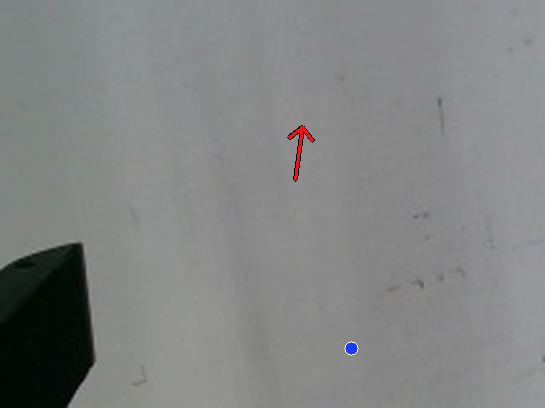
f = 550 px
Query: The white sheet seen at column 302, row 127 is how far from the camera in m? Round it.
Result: 0.21 metres
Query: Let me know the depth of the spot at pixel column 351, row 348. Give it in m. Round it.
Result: 0.22 metres
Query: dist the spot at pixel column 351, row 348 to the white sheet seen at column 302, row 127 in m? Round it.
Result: 0.09 metres
